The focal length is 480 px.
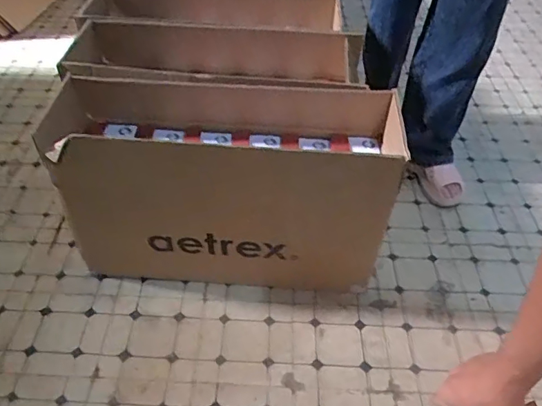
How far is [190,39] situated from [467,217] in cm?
85.1

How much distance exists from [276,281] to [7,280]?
645mm

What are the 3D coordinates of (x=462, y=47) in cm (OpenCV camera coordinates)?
(44.2, -35.6, 114.4)

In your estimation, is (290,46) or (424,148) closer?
(290,46)

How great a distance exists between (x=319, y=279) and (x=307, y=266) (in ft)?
0.142

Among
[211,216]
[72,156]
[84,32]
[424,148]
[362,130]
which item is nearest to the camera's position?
[72,156]

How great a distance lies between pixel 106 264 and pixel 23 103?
88.3cm

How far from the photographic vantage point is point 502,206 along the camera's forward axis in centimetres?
131.9

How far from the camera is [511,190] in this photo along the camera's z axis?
137.5 cm

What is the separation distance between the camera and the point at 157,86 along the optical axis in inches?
39.35

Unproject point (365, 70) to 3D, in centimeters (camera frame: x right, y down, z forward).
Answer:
(23.9, -33.7, 124.6)

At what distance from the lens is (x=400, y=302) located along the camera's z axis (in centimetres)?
110.1

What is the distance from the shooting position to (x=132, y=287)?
1.091 meters

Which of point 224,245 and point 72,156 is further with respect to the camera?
point 224,245

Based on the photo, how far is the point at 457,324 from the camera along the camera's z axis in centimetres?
106.5

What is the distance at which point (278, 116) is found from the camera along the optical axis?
103.4 centimetres

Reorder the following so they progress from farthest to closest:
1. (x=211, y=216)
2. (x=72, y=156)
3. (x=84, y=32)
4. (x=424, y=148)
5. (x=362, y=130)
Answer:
(x=424, y=148) → (x=84, y=32) → (x=362, y=130) → (x=211, y=216) → (x=72, y=156)

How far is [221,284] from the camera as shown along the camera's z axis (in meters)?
1.113

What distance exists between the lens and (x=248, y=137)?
1072mm

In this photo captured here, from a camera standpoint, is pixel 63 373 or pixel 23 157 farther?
pixel 23 157

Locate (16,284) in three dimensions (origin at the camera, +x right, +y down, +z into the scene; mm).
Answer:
(-606, 195, 1106)

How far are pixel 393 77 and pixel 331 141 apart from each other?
1.325ft

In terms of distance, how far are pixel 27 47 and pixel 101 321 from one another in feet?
4.877
